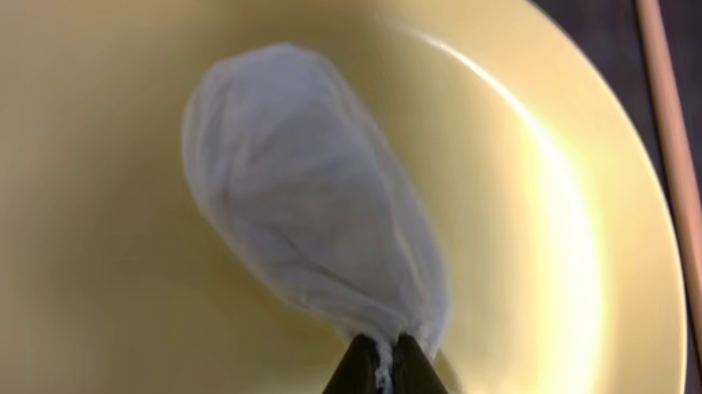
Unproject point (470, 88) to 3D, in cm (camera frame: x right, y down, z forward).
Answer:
(3.1, -2.8, 11.2)

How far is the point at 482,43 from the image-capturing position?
0.106 m

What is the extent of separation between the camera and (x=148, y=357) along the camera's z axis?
0.100 m

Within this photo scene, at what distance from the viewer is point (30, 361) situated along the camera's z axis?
93 mm

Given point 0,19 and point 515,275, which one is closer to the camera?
point 0,19

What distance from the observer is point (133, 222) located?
10.0 cm

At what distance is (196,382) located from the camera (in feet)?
0.335

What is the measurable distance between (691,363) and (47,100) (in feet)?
0.640

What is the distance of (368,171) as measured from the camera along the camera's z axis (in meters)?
0.110

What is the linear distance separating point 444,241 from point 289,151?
0.151ft

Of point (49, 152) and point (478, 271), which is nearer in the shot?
point (49, 152)

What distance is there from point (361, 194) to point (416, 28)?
0.043 meters

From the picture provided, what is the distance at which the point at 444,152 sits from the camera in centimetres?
11.6

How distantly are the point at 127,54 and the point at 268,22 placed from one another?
32 mm

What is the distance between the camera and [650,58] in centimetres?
13.5

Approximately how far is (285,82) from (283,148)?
0.016m

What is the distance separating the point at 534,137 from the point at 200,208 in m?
0.086

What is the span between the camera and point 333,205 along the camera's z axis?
10.6cm

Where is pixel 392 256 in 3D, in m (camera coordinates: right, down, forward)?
(0.010, 0.015, 0.109)

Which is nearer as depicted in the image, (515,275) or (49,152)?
(49,152)

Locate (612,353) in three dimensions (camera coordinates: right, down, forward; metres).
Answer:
(0.073, 0.044, 0.119)
